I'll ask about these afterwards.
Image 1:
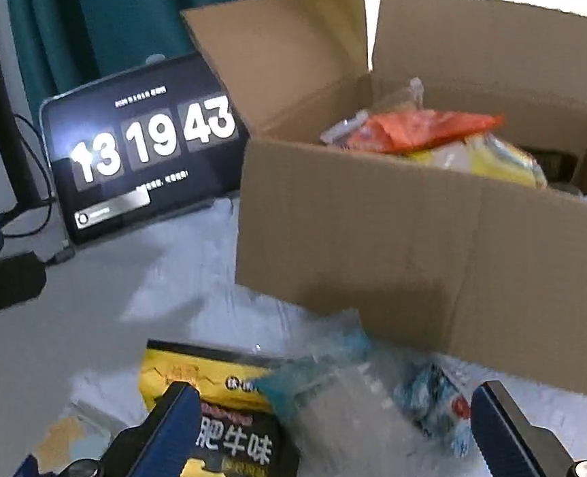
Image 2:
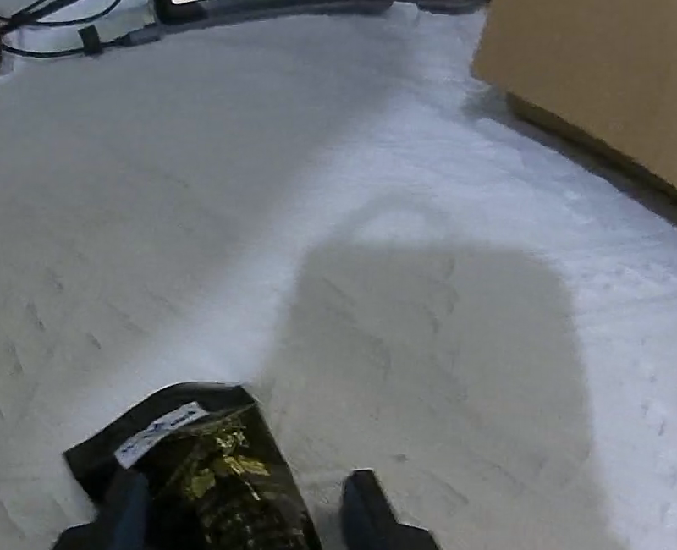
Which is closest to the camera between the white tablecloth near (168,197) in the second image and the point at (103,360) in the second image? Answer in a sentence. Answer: In the depth comparison of the white tablecloth near (168,197) in the second image and the point at (103,360) in the second image, the closer one is the point at (103,360) in the second image.
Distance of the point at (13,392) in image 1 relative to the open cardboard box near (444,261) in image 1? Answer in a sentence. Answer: The vector from the open cardboard box near (444,261) in image 1 to the point at (13,392) in image 1 has a length of 33.8 cm.
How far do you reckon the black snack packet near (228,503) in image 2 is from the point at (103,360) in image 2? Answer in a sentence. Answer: A string stretched from the black snack packet near (228,503) in image 2 to the point at (103,360) in image 2 would measure 7.4 cm.
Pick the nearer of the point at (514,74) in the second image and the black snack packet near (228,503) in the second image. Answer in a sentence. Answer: Comparing how far the point at (514,74) in the second image and the black snack packet near (228,503) in the second image are from the camera, the nearer is the black snack packet near (228,503) in the second image.
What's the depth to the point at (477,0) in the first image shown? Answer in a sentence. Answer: The range from the camera to the point at (477,0) in the first image shown is 38.4 cm.
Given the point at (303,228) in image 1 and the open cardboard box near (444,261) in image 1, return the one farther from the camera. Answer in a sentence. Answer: Depth comparison of the point at (303,228) in image 1 and the open cardboard box near (444,261) in image 1: the farther is the point at (303,228) in image 1.
